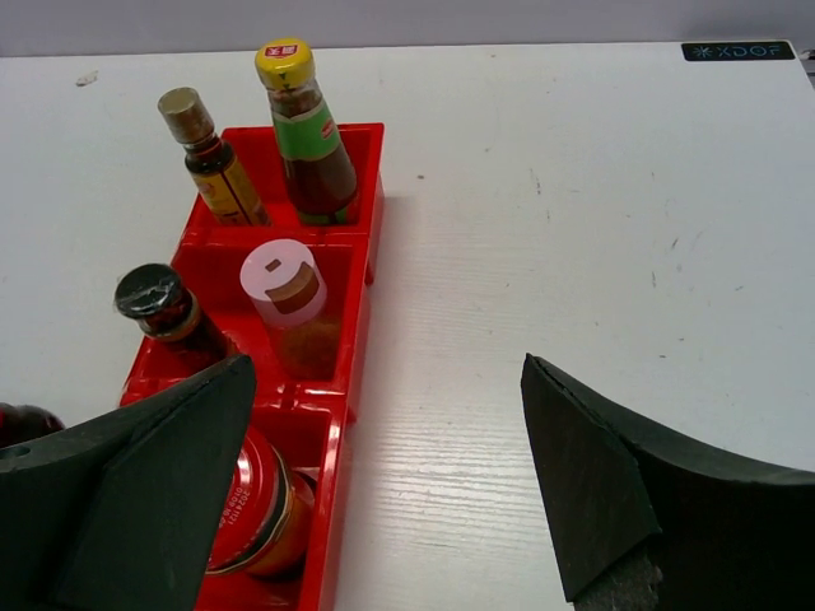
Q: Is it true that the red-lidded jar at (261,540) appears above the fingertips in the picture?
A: no
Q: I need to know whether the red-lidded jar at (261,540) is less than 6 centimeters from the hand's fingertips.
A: no
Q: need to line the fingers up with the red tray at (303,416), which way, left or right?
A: left
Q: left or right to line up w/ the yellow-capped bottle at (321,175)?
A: left
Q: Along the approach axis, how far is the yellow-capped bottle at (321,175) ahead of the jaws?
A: 7.9 inches
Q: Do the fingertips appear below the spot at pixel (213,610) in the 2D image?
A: no
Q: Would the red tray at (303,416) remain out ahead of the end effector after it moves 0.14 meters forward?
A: no
